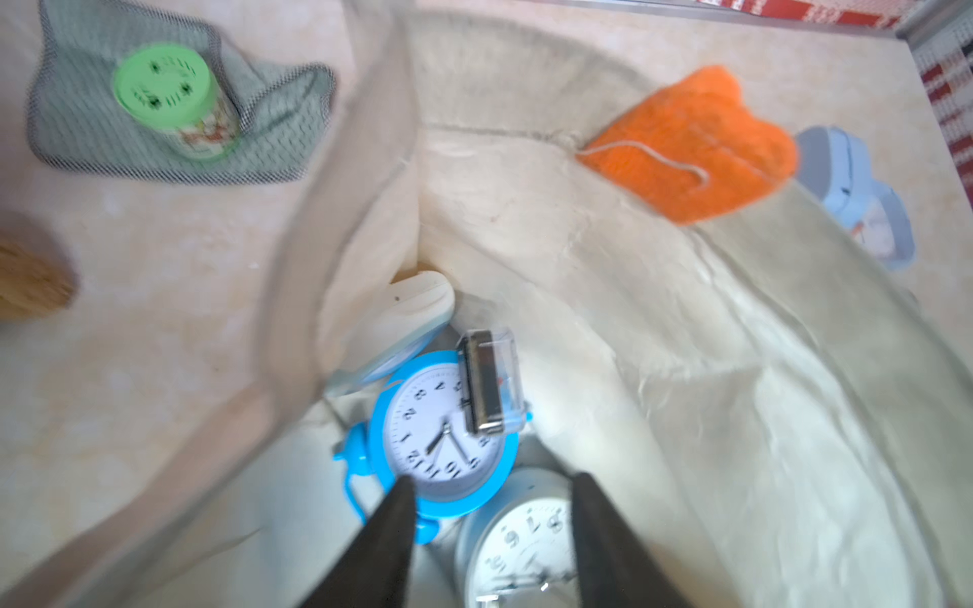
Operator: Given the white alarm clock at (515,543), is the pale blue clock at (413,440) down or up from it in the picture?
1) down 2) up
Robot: 2
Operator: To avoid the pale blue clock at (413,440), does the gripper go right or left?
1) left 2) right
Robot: 2
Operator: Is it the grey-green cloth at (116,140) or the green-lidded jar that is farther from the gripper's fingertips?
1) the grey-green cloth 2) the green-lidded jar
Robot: 1
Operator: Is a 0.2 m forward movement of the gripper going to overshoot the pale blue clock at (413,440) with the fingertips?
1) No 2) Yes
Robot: 2
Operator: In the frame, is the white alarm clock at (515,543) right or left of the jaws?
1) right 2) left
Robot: 1
